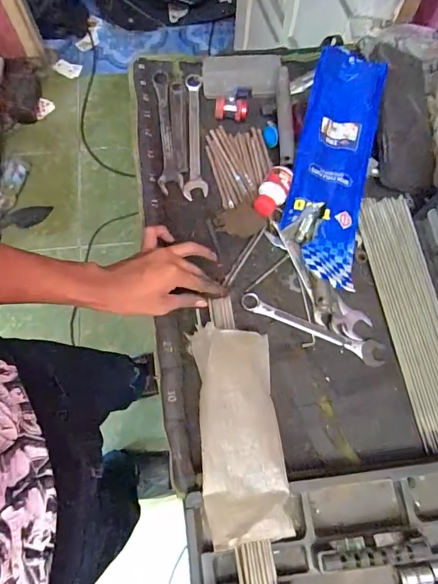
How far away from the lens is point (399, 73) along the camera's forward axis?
60.2 cm

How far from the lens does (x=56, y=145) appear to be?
1.490 meters

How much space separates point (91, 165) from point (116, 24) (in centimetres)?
67.7

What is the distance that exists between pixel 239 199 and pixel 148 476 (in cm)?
85.5

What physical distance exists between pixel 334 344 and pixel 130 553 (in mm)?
1013

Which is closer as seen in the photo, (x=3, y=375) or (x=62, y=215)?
(x=3, y=375)

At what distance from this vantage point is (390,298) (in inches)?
22.21

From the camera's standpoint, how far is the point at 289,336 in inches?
21.34

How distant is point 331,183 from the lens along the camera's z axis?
22.28 inches

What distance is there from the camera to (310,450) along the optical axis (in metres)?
0.494

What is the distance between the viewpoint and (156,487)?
43.65 inches

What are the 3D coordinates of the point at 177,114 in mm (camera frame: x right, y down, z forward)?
(-65, -275, 636)

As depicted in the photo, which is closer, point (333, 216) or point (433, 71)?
point (333, 216)

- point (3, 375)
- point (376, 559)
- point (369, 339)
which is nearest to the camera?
point (3, 375)

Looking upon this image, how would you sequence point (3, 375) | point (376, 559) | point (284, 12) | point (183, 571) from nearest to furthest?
point (3, 375)
point (376, 559)
point (284, 12)
point (183, 571)

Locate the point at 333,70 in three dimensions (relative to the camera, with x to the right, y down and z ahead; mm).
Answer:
(163, -315, 583)

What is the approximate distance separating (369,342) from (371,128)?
30.5cm

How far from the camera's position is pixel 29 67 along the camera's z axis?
1527mm

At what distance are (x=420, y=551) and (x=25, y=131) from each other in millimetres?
1665

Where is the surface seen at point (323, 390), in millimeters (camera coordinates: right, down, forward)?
(131, 125, 515)

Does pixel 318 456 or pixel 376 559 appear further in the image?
pixel 318 456

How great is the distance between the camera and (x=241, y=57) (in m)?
0.655

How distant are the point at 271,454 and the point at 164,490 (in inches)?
31.09
